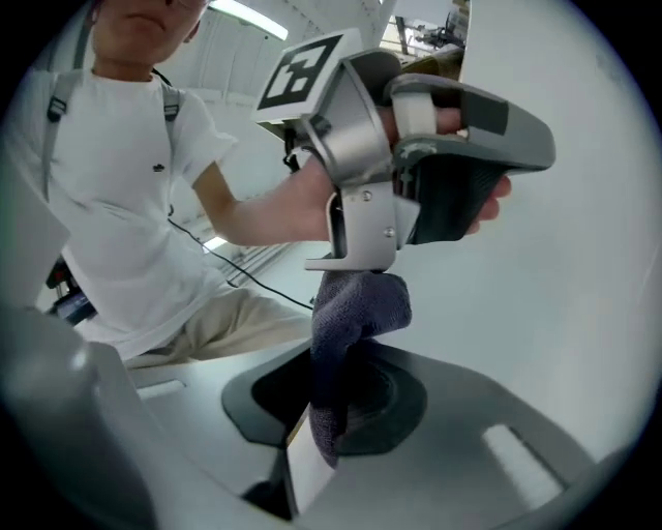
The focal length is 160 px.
point [350, 313] depth from viewpoint: 3.3 inches
point [329, 308] depth from viewpoint: 3.5 inches
point [442, 206] depth from viewpoint: 3.3 inches
